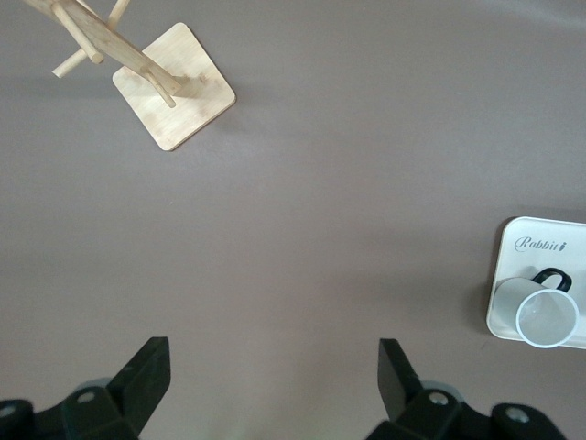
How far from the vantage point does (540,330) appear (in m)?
0.584

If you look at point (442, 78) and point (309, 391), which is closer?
point (442, 78)

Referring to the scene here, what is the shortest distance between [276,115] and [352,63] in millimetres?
156

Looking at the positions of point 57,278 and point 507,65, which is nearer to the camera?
point 507,65

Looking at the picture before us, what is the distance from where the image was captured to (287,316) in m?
0.656

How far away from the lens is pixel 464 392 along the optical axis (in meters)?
0.655

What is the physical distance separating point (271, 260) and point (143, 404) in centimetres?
52.0

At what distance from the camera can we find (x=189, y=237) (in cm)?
64.8

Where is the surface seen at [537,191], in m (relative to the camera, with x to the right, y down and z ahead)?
(0.421, -0.057, 0.612)

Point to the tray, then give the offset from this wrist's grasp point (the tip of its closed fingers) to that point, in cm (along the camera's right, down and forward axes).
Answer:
(526, 248), offset (41.7, -1.8, 45.6)

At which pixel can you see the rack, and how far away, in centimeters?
(175, 87), 60.3 centimeters

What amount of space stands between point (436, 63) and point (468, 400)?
1.996ft

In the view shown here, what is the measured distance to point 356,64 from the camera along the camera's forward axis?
0.603m

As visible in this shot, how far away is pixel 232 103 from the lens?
0.615 meters

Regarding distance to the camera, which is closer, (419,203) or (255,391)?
(419,203)

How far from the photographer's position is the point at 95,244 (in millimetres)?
657

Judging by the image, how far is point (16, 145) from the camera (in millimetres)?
643

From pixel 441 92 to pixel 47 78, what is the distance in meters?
0.695

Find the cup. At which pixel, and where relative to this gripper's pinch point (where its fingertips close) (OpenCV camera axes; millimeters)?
(547, 316), offset (435, 94, 430)

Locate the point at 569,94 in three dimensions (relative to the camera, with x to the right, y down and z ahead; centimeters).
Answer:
(46.1, -21.7, 59.2)
